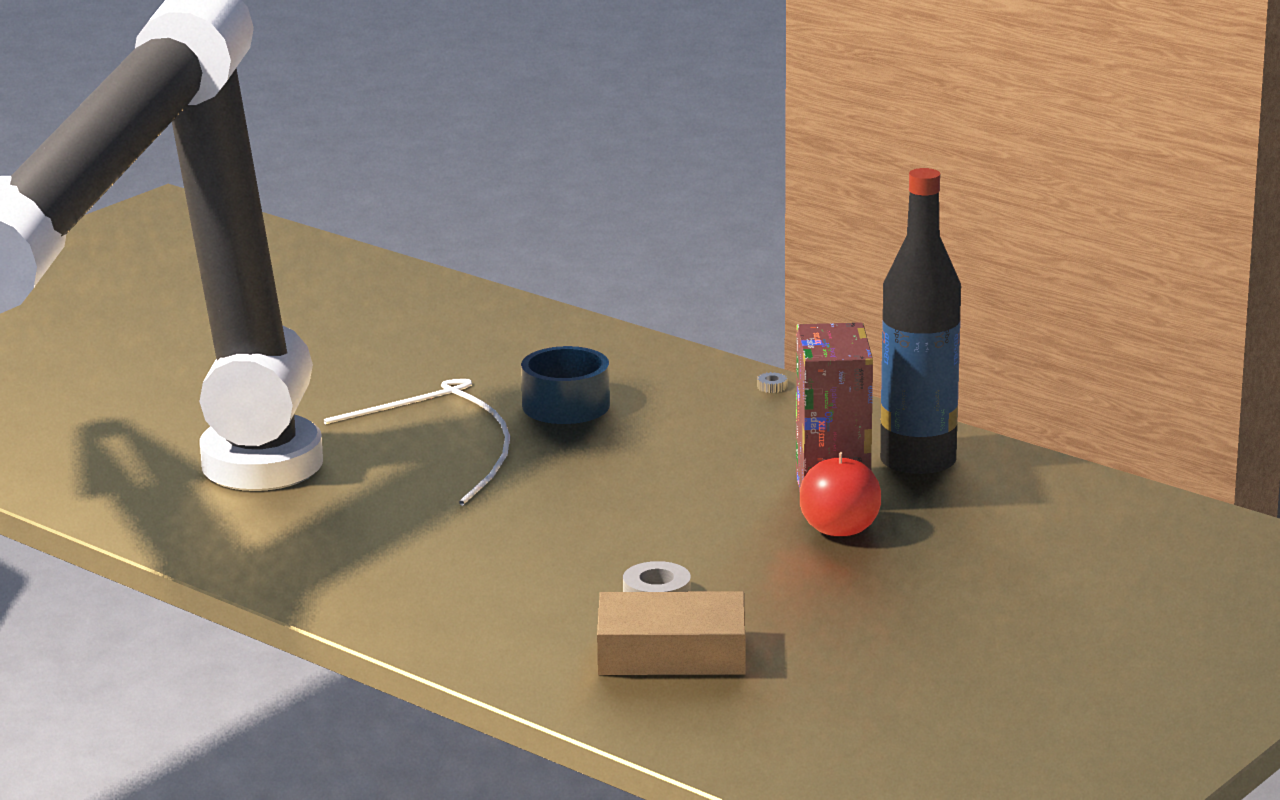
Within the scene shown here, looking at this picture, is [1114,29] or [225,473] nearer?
[225,473]

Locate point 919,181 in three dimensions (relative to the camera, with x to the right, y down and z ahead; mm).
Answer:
(267, -209, 3095)

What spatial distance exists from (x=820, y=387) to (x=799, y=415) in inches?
3.02

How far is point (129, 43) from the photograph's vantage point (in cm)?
750.6

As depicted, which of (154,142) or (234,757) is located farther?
(154,142)

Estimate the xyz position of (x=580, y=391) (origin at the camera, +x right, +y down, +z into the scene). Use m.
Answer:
(-0.061, -0.009, 3.303)

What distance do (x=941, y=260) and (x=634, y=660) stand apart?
1.828 ft

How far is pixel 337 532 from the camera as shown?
10.147 feet

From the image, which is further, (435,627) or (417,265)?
(417,265)

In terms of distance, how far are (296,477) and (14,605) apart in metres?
1.87

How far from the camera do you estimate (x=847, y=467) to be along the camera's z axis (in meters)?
3.04

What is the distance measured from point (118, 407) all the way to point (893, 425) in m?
0.81

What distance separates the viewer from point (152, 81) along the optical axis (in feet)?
9.73

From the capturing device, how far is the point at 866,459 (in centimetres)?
309.6

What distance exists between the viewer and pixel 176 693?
4676 millimetres

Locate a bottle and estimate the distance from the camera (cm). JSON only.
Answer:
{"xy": [920, 341], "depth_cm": 313.6}

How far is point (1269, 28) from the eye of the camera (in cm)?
465.5

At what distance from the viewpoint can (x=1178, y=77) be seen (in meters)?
4.77
